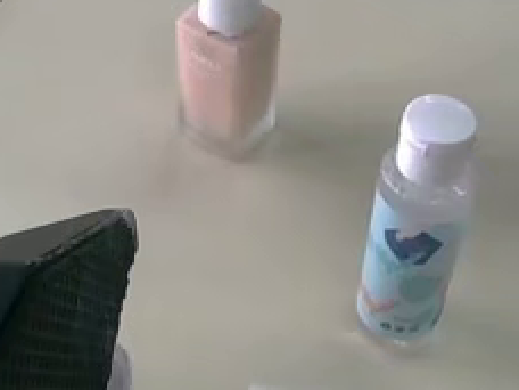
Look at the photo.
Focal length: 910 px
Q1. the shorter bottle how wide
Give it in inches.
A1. 1.3 inches

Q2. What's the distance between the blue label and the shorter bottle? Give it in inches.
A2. 0.8 inches

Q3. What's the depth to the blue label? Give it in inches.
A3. 11.9 inches

